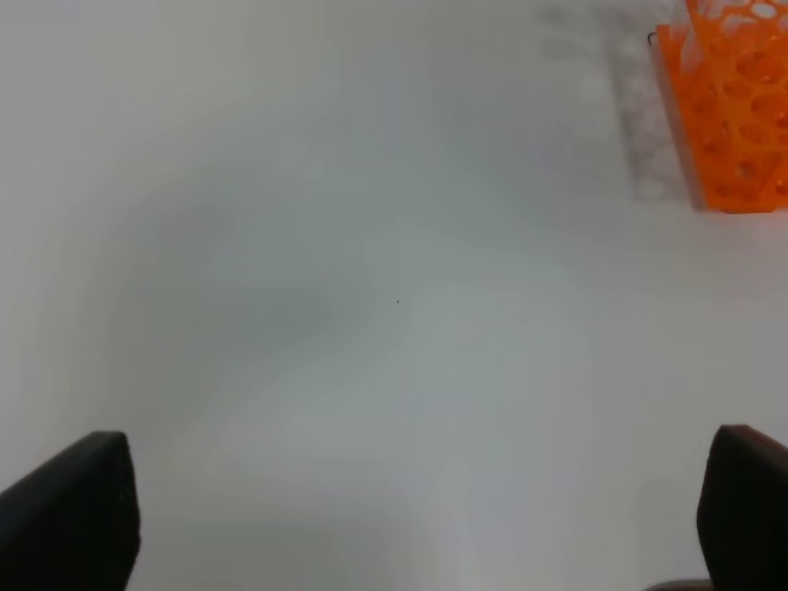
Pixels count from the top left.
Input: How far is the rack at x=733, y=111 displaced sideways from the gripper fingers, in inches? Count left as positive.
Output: -7.7
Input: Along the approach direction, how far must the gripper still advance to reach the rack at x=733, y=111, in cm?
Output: 35.2
